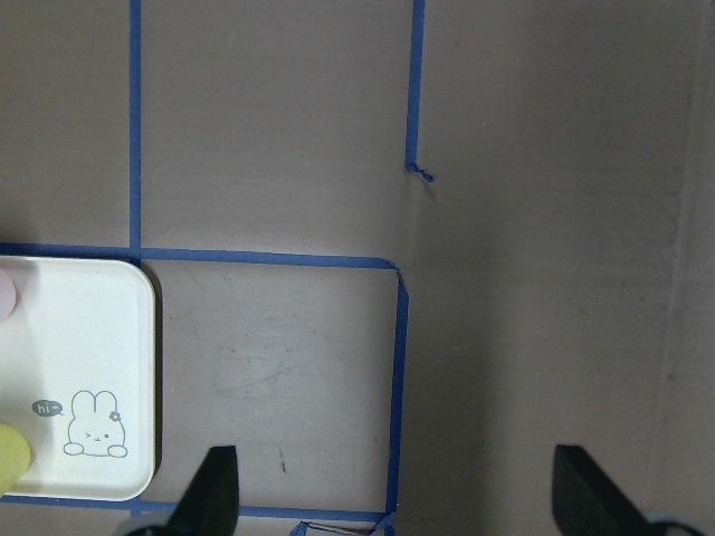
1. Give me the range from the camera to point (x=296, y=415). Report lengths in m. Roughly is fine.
0.48 m
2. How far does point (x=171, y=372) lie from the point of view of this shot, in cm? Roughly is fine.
47 cm
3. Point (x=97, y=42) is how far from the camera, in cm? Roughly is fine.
44 cm
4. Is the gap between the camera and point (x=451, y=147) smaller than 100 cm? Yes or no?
Yes
